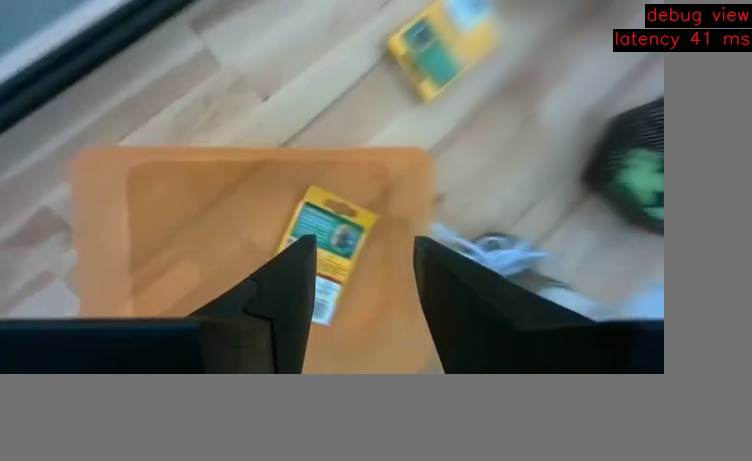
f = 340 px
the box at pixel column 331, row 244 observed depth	31 centimetres
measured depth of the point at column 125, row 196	27 centimetres
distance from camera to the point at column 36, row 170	26 centimetres
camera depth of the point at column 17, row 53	25 centimetres
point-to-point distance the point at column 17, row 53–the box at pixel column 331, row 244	28 centimetres
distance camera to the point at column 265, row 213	30 centimetres
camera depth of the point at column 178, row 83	28 centimetres
